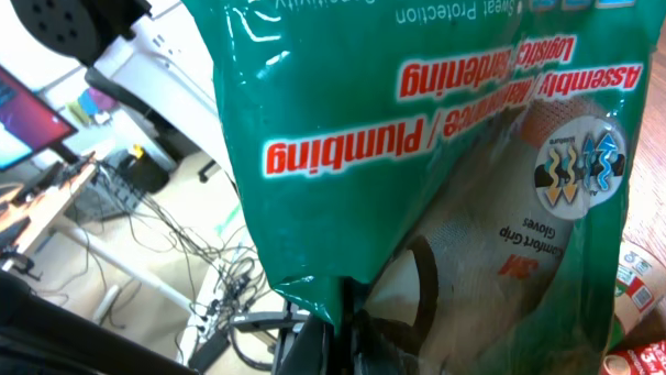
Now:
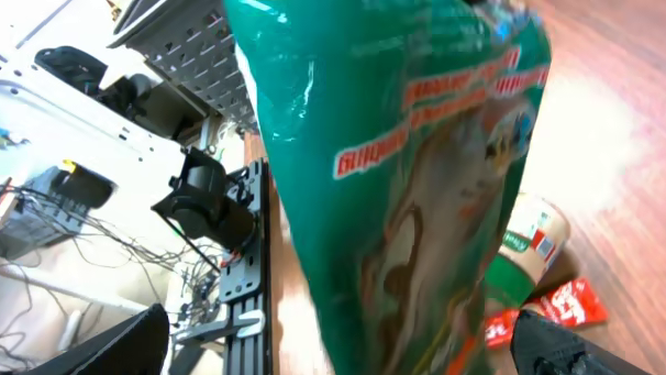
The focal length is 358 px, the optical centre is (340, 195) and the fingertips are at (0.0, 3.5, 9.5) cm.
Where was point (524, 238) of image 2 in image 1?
[621, 282]
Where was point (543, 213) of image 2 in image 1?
[644, 262]
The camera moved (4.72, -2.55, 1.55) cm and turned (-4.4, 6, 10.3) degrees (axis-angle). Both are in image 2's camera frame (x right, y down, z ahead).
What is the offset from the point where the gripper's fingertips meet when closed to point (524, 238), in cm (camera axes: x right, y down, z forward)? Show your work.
In image 1: (621, 282)
Lens distortion: small
With the camera's turn undone = (621, 282) rotated by (4.4, -6, -10.3) degrees = (570, 204)
Disparity in x = 570 - 524 = 46 px
Pixels from centre = 570 - 340 = 230 px
Depth = (focal length * move right - pixels from centre * move ahead) / disparity = (358 * 4.72 - 230 * 1.55) / 46 = (1689.76 - 356.5) / 46 = 1333.26 / 46 = 29.0 cm
Right of the camera: about 15.1 cm
Down from the camera: about 3.4 cm
From the fingertips = (right, down, depth) - fingertips = (15.1, 3.4, 29.0) - (0.0, 3.5, 9.5) = (15.1, -0.1, 19.5) cm
Between the fingers? no
